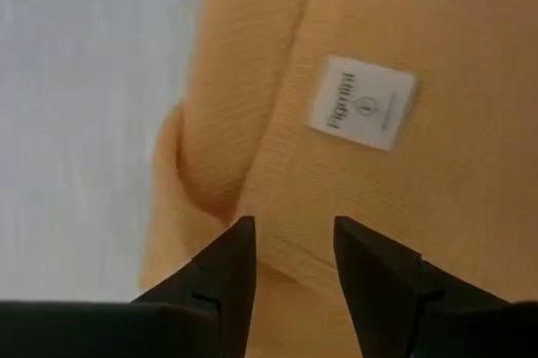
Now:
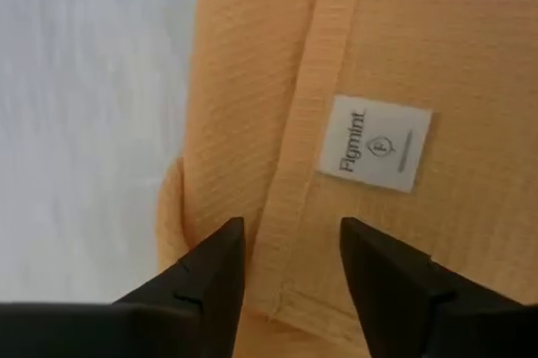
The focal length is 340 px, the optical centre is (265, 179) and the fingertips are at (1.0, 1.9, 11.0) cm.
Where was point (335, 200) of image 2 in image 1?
[320, 153]
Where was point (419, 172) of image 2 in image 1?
[399, 132]
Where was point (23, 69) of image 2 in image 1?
[40, 20]
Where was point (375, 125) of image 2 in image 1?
[363, 85]
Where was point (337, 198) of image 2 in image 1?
[322, 152]
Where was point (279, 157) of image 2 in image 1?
[273, 111]
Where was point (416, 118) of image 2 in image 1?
[400, 82]
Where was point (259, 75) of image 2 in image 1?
[261, 32]
